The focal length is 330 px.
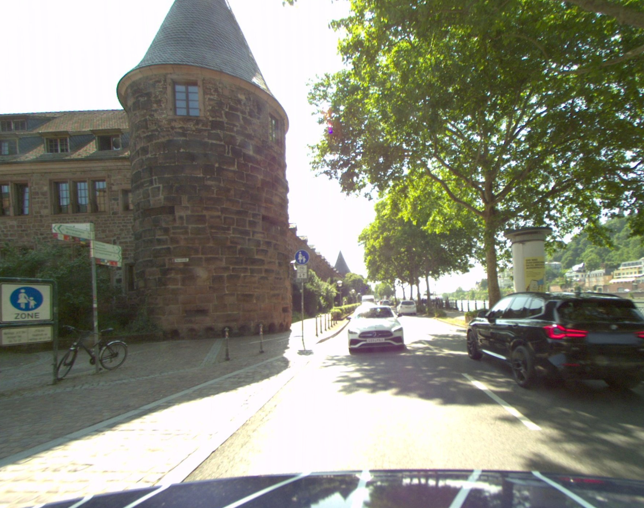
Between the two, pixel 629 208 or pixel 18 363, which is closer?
pixel 18 363

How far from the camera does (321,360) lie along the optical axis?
9.66 m

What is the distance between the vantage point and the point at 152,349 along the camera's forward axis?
43.0 feet

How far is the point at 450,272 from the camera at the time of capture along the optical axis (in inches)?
2502

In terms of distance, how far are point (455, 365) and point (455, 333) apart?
8.40 m

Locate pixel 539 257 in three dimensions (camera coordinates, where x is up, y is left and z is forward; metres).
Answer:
(-0.09, -8.64, 12.23)

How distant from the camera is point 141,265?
15954 mm

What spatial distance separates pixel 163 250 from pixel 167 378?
28.0ft

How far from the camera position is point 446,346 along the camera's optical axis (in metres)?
10.7

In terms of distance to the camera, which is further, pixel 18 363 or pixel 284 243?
pixel 284 243

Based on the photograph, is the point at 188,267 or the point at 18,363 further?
the point at 188,267

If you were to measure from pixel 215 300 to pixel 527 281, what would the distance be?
1310cm

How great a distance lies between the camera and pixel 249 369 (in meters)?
8.49

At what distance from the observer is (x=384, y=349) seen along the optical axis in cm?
1071

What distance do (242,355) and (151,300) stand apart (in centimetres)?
667

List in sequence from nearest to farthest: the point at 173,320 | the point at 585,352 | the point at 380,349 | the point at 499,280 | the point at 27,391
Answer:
1. the point at 585,352
2. the point at 27,391
3. the point at 380,349
4. the point at 173,320
5. the point at 499,280

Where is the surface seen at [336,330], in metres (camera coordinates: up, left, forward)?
(-4.36, -0.89, 18.31)

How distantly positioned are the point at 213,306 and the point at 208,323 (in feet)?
2.57

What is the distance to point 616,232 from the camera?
15.4m

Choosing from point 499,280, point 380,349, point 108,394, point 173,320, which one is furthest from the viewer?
point 499,280

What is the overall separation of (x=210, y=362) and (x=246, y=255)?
21.9 feet

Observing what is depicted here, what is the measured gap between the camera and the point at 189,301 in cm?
1477

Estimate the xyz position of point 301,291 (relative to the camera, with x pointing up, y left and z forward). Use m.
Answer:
(-4.00, 1.92, 34.31)
